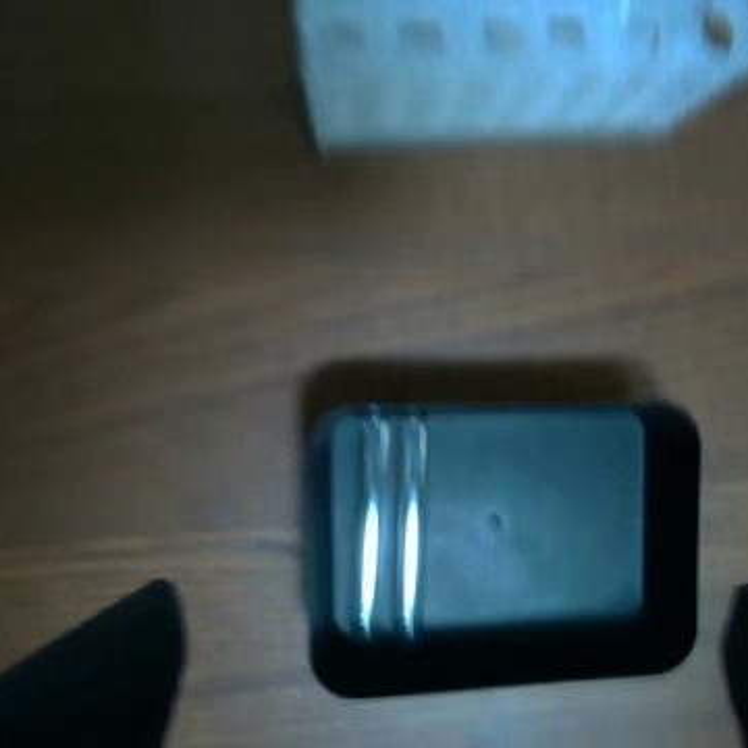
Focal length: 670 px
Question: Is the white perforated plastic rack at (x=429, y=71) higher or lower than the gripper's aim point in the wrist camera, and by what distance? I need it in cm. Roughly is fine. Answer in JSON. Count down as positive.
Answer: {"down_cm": -7}

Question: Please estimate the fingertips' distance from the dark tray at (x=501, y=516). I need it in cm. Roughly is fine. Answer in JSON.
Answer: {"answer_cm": 26}

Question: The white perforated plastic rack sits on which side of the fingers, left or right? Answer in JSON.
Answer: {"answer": "left"}

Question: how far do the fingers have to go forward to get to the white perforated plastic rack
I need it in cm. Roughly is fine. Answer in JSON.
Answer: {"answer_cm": 22}

